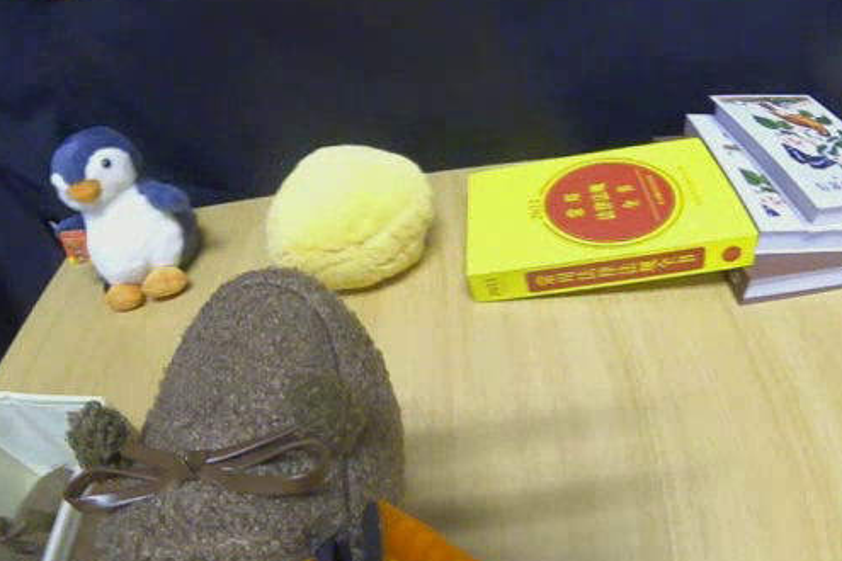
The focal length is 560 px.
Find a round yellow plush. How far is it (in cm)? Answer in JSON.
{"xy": [349, 215], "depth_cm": 49.5}
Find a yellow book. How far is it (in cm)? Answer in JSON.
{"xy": [608, 225], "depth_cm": 45.4}
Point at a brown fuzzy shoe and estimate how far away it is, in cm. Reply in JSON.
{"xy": [261, 415], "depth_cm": 14.9}
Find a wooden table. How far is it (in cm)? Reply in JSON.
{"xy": [693, 464], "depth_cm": 32.4}
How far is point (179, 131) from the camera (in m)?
0.809
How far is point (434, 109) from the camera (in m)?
0.695
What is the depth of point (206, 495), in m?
0.124
